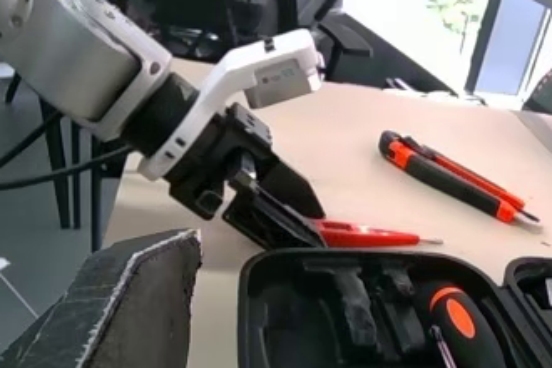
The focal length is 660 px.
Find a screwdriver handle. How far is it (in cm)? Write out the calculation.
Location: (449, 306)
Endpoints: (455, 361), (494, 336)
Size in the image = √((494 - 455)² + (361 - 336)²) = 46 px
Physical size ≈ 2.3 cm
Distance = focal length × physical size / size in the image = 660 × 2.3 / 46 = 33.0 cm
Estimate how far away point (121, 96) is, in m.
0.34
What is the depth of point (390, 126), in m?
0.64
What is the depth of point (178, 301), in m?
0.09
